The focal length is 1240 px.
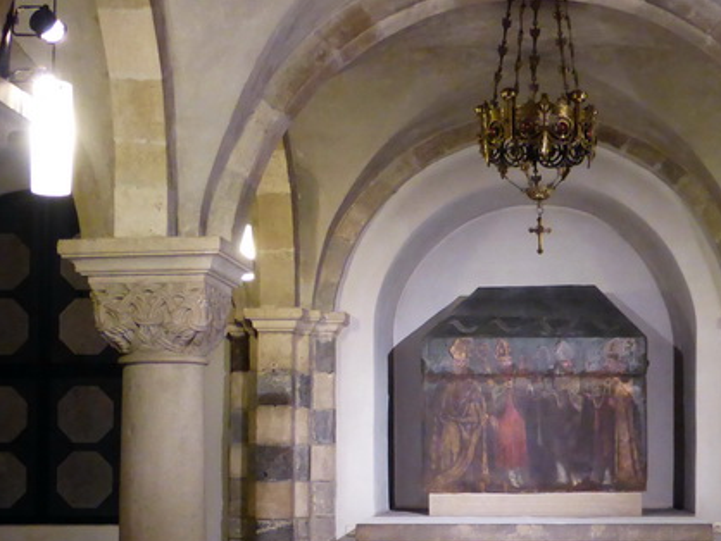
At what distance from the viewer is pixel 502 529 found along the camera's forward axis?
30.5ft

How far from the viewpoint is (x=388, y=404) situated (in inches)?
458

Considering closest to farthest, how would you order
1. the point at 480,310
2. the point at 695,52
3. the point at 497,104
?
1. the point at 497,104
2. the point at 695,52
3. the point at 480,310

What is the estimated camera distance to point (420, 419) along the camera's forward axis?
11425 mm

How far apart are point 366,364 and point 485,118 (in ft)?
19.3

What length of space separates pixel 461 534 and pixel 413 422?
2.46 metres

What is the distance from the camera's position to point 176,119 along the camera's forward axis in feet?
20.9

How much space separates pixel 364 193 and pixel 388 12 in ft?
11.3

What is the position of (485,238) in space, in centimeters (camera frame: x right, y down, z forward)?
(123, -31, 1215)

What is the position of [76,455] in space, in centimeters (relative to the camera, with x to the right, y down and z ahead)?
(-239, 159, 1086)

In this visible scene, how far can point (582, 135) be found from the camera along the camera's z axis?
17.1 ft

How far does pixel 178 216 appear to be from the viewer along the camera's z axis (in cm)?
628

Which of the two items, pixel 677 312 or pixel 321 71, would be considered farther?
pixel 677 312

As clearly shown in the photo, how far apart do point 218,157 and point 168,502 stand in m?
1.72

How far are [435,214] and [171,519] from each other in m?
5.55

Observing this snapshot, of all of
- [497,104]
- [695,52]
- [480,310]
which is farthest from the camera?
[480,310]

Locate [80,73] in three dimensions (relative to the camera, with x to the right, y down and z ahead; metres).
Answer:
(-1.54, -1.09, 7.40)

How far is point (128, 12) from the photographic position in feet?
20.2

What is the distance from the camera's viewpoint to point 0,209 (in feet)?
36.5

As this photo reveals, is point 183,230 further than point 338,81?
No

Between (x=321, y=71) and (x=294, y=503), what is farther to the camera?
(x=294, y=503)

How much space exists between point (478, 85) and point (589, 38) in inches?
42.7

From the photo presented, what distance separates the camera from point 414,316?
12127 mm
